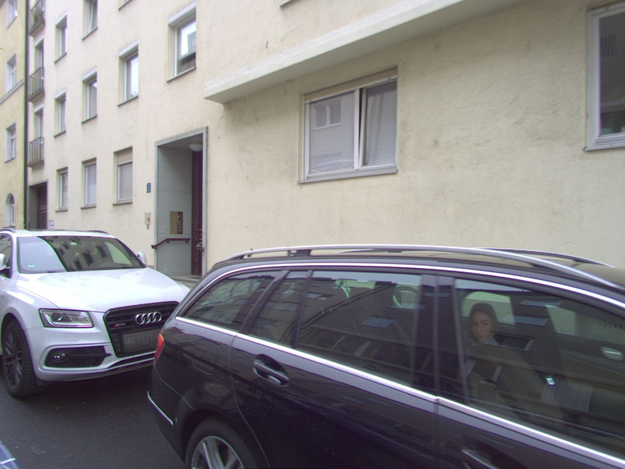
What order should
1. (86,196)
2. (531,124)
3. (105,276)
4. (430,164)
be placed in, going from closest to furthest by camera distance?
(105,276), (531,124), (430,164), (86,196)

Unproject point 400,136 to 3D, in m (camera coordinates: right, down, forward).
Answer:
(1.26, -1.37, 5.72)

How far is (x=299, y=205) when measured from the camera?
6836mm

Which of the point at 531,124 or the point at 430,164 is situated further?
the point at 430,164

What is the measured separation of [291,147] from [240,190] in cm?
151

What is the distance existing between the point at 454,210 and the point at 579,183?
132 cm

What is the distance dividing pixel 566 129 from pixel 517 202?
0.90 meters

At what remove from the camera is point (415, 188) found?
18.1 feet

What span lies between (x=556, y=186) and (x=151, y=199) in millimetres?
8703

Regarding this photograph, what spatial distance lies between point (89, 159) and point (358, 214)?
34.2 feet

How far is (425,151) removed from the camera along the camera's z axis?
548 cm

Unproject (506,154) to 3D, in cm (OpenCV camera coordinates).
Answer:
(230, -93, 483)

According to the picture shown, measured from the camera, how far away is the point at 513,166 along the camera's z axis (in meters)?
4.83

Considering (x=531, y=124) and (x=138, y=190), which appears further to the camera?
(x=138, y=190)

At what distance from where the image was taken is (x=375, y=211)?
19.5 feet

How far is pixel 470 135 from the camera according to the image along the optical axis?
509 centimetres

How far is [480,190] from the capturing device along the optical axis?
16.7ft

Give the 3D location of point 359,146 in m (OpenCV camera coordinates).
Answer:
(0.74, -1.37, 6.28)

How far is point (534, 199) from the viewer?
4701 millimetres

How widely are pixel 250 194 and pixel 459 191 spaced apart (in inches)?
155

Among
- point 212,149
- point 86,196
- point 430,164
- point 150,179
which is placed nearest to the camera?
point 430,164

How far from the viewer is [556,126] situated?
458cm
